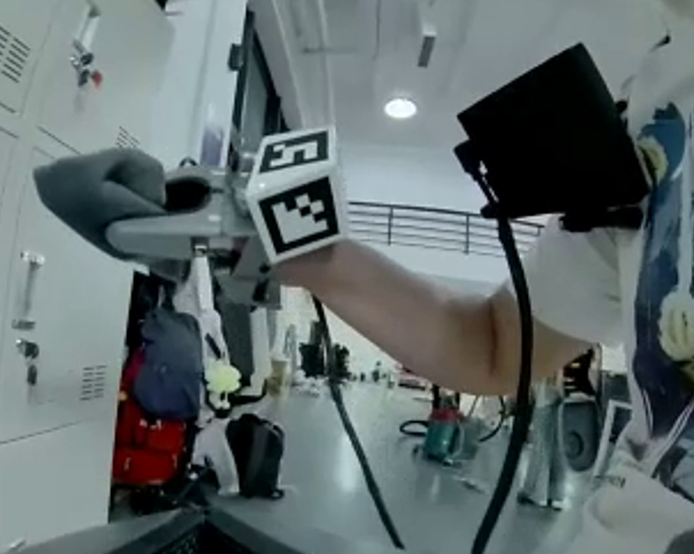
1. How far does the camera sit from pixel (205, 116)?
1.94 m
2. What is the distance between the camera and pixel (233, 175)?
0.29 m
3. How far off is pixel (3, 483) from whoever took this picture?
0.25 m
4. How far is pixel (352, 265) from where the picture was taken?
0.34 m
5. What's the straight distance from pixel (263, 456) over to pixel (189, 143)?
1.72 m
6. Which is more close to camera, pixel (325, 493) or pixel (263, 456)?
pixel (263, 456)
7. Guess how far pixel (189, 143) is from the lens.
1.78 m
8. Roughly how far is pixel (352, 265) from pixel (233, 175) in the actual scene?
0.13 m
